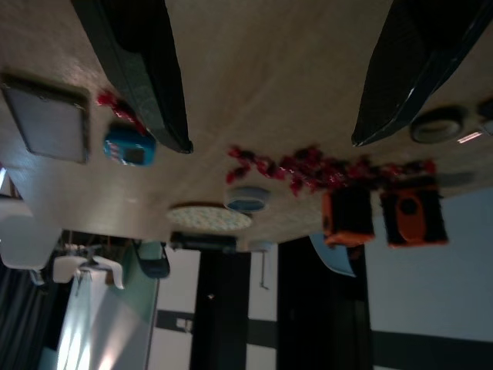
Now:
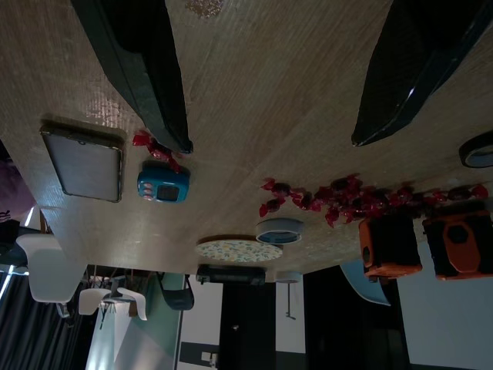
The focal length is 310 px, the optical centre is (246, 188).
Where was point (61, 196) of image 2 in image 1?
[27, 155]
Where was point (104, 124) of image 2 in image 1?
[67, 81]
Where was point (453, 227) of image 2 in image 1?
[405, 199]
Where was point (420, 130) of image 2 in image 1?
hidden
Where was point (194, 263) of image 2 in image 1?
[167, 230]
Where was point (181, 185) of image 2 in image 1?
[147, 148]
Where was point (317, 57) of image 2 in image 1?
[272, 24]
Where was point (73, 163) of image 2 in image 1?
[37, 121]
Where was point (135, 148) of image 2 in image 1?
[100, 108]
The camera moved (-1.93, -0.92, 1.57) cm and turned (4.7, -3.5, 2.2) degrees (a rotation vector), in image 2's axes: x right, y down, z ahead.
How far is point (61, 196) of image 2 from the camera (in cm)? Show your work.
Match in image 1: (27, 155)
Lens distortion: small
With the camera's turn undone = (27, 155) rotated by (-4.7, 3.5, -2.2) degrees = (55, 189)
Disparity in y = 189 - 196 = -7 px, too small to triangulate
Depth by eye: about 42.8 cm
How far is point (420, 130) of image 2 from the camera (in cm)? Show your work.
Match in image 1: hidden, so can't triangulate
Depth by eye: about 26.9 cm
